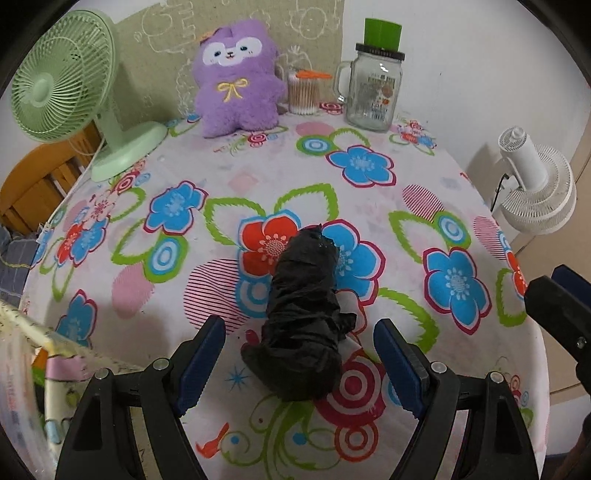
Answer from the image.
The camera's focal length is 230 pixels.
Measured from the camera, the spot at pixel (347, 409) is 4.7 in away.
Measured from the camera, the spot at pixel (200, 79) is 9.5 in away.
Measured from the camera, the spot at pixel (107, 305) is 6.0 in away.
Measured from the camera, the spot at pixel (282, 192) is 8.7 in away.
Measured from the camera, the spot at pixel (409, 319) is 5.9 in away.
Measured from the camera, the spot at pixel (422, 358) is 3.0 in away.
